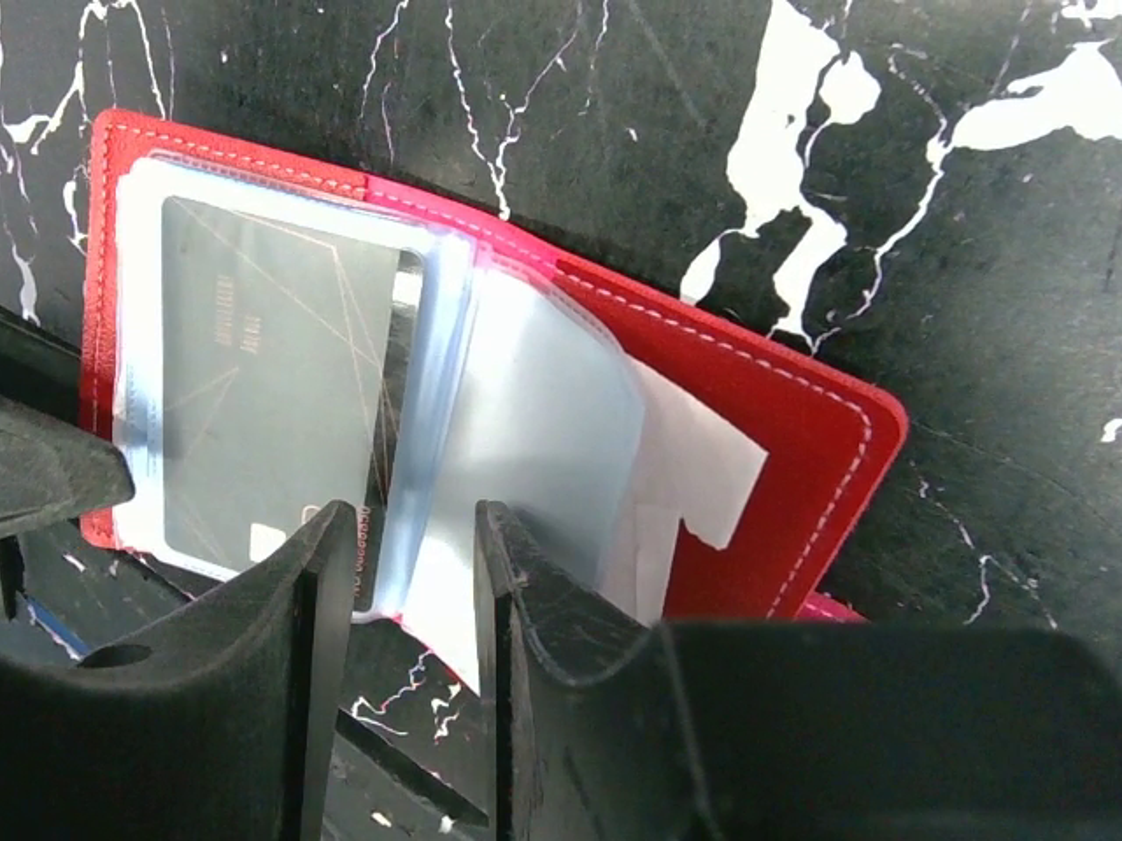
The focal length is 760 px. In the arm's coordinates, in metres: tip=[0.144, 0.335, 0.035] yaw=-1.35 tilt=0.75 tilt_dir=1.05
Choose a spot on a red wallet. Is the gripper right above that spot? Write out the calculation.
Red wallet: at (828, 424)
Spot straight below the gripper: (436, 500)
Gap right in the image ≈ 0.068 m
Gap up in the image ≈ 0.030 m
Image right, in the arm's axes = (cos(yaw), sin(yaw)) = (cos(-1.35), sin(-1.35)) = (0.219, -0.976)
Image up, in the arm's axes = (-sin(yaw), cos(yaw)) = (0.976, 0.219)
Move = gap right × image right + gap up × image up = 0.068 × (0.219, -0.976) + 0.030 × (0.976, 0.219) = (0.044, -0.060) m
Goal = tip + move = (0.144, 0.335) + (0.044, -0.060) = (0.188, 0.275) m
Length of the move = √(0.044² + (-0.060)²) = 0.074 m
Lined up (within 0.02 m)? 0.074 ≥ 0.02, so no
